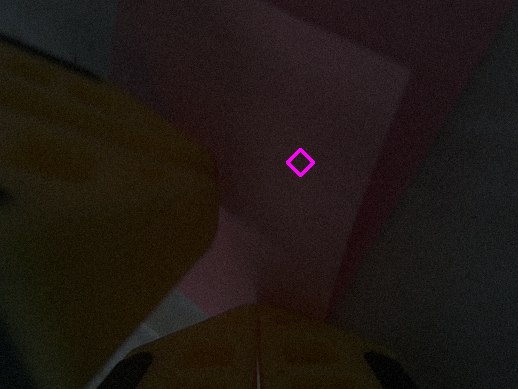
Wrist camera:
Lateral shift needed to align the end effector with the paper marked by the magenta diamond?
right 0.9 centimetres
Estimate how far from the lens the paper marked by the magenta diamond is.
7.5 centimetres
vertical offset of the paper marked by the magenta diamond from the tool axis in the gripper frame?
up 4.7 centimetres
